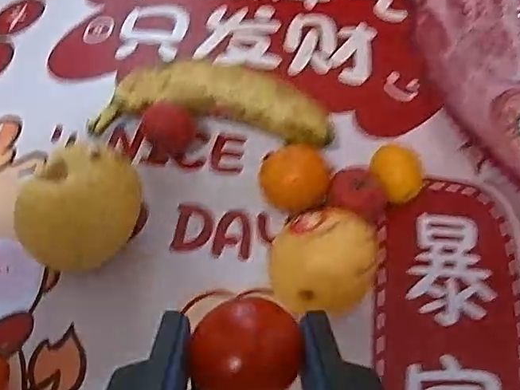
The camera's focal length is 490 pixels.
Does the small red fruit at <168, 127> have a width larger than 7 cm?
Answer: no
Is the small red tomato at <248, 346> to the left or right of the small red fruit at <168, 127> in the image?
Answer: right
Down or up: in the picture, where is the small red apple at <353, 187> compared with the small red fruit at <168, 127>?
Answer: down
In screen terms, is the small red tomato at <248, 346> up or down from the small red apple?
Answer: down
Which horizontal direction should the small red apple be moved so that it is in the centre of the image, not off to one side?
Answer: left
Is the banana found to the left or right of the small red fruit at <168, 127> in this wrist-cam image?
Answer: right
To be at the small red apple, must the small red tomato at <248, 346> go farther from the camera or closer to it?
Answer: farther
